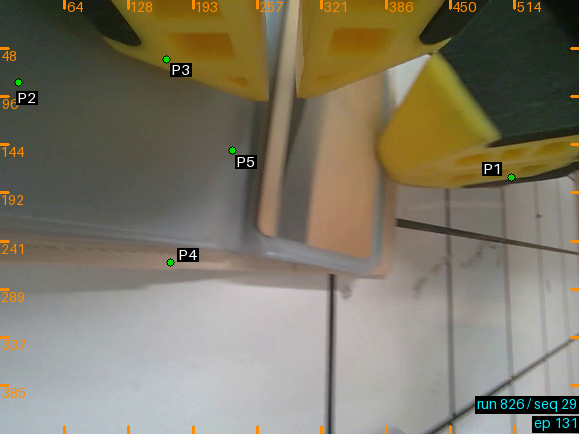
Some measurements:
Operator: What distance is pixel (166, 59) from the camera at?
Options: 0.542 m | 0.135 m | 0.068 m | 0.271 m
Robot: 0.068 m
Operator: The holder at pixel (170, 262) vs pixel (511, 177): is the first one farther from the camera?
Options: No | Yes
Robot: No
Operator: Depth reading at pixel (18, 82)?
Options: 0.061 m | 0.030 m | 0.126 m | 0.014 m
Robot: 0.061 m
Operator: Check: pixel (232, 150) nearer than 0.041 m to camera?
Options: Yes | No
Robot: No
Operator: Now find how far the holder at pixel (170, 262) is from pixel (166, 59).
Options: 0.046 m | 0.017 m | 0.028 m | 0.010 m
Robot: 0.046 m
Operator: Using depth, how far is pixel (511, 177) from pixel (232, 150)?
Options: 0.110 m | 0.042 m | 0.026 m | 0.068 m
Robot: 0.110 m
